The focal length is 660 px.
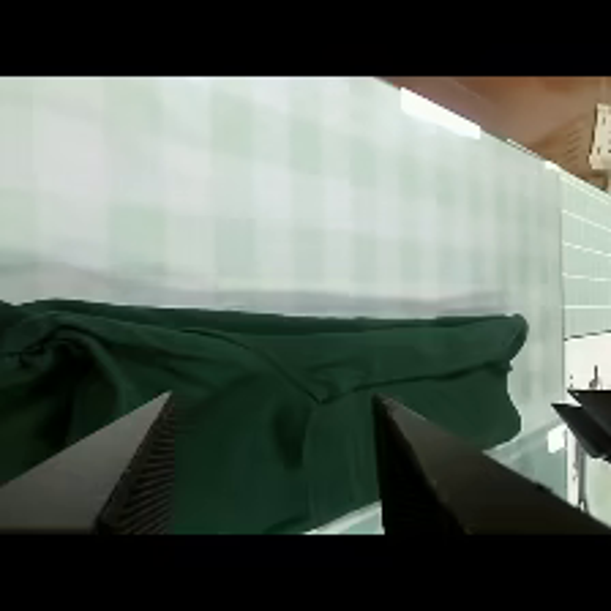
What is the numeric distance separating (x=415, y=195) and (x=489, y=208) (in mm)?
175

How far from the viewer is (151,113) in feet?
1.199

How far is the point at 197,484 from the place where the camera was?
1.270ft

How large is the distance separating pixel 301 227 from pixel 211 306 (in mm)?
108

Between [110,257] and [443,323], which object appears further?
[443,323]

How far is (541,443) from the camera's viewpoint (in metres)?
0.864

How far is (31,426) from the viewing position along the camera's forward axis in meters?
0.301

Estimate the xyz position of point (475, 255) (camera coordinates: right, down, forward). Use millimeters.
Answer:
(207, -66, 709)

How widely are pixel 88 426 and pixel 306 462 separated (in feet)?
0.637

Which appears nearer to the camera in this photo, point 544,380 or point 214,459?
point 214,459

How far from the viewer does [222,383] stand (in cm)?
40.1

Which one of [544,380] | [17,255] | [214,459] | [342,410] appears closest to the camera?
[17,255]

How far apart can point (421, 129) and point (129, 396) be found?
41.1cm

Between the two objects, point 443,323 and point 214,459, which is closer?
point 214,459

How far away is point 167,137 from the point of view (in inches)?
14.74

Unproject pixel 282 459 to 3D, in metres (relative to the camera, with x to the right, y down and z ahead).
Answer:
(-0.002, 0.098, 0.447)

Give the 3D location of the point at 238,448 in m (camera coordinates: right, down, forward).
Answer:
(-0.029, 0.084, 0.414)

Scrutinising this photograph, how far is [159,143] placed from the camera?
37.0cm

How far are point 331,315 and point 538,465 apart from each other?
1.649 feet

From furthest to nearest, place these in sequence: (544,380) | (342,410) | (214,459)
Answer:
(544,380)
(342,410)
(214,459)

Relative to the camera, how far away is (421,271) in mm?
611

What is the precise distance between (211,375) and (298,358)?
8.9cm

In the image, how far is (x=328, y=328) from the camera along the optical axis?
0.493 meters
